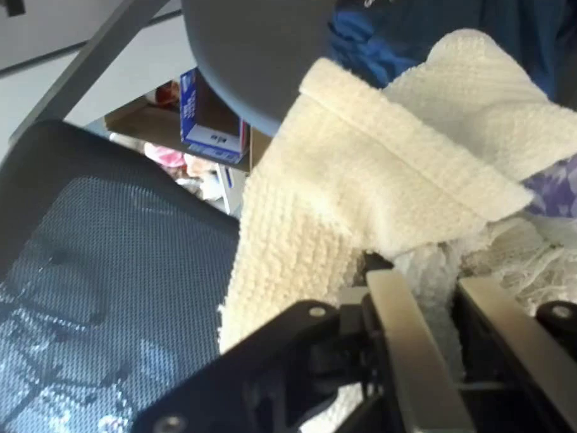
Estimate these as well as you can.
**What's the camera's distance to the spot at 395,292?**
122 mm

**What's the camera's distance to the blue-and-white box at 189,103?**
1220 mm

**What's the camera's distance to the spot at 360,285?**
146 mm

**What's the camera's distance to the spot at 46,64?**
550 mm

